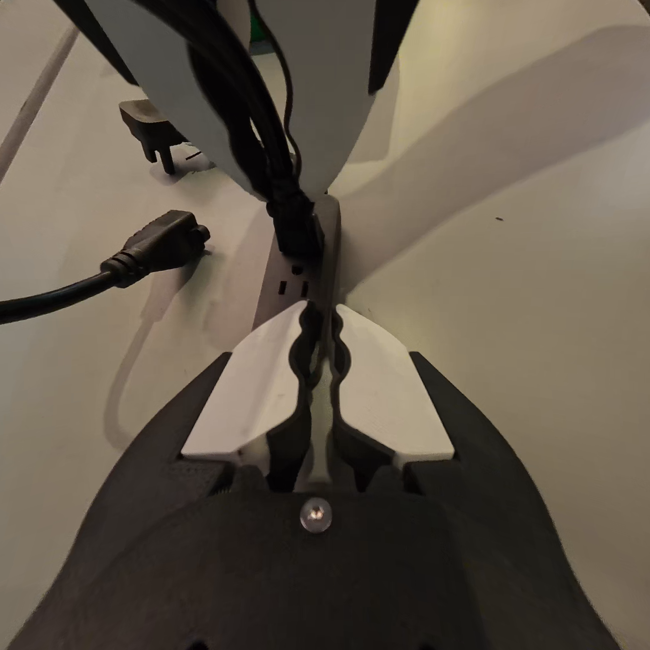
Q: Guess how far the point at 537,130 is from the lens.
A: It's about 20.1 cm away.
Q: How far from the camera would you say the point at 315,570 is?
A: The point at 315,570 sits about 4.3 cm away.
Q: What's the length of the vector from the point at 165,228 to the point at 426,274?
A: The distance is about 16.4 cm.
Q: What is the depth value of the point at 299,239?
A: I'd estimate 14.5 cm.
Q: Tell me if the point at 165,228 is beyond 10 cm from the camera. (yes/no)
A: yes
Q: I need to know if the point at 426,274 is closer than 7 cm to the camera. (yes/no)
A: no
